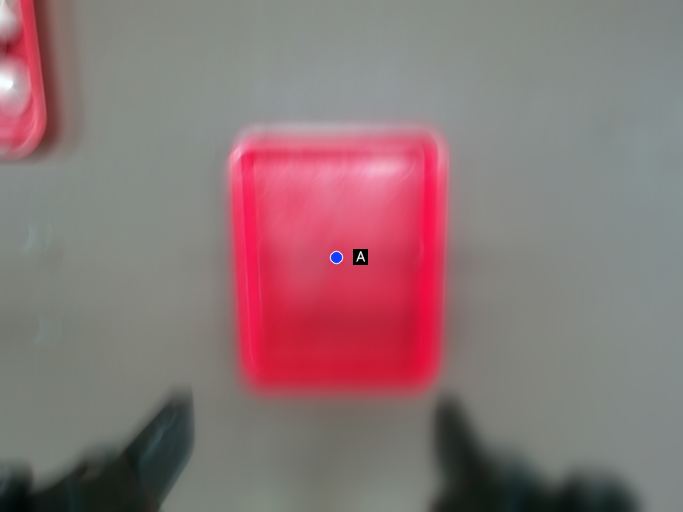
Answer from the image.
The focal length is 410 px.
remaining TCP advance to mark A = 39.2 centimeters.
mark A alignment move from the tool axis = Right 0.4 centimeters; up 1.5 centimeters.
